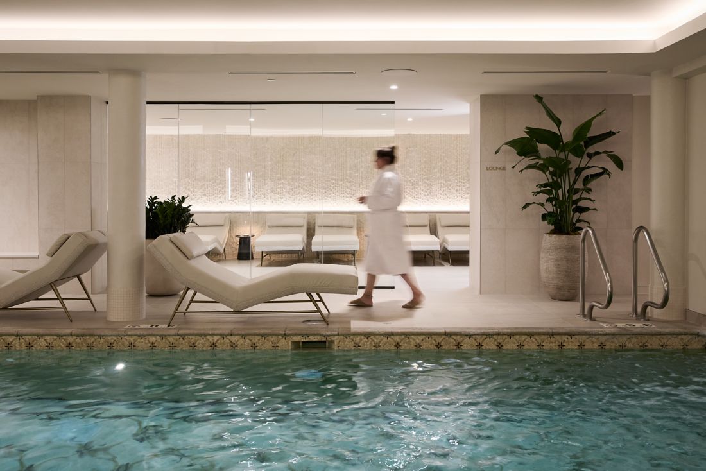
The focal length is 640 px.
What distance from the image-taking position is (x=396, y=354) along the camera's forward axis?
5.60 meters

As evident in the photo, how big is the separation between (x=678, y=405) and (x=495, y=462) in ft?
5.38

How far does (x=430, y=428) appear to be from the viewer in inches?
154

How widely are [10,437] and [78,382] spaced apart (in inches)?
42.4

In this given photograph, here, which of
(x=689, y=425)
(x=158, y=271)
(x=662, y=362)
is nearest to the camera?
(x=689, y=425)

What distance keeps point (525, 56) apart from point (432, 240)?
651 cm

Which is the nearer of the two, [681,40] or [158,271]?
[681,40]

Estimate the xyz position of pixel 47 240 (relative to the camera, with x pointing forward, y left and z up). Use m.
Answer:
(8.40, 4.02, -0.06)

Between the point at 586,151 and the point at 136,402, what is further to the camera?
the point at 586,151

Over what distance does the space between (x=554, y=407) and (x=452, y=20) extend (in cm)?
353

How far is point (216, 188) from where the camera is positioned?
846 cm

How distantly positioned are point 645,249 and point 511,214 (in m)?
1.81

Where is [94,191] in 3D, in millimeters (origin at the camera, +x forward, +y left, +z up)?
(8438, 3421, 581)

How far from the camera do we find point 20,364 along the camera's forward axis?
532 centimetres

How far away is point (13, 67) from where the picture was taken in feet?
21.2

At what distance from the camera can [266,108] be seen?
27.7 feet

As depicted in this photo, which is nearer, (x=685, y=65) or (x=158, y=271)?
(x=685, y=65)

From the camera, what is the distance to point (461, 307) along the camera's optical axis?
281 inches

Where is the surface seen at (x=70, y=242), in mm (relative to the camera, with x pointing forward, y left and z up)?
(6164, 2723, -71)

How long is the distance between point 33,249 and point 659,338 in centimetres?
803

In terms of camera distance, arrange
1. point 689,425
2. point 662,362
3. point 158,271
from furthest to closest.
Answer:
point 158,271, point 662,362, point 689,425

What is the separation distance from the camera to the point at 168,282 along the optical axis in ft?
26.3

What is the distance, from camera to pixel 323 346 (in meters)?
5.79
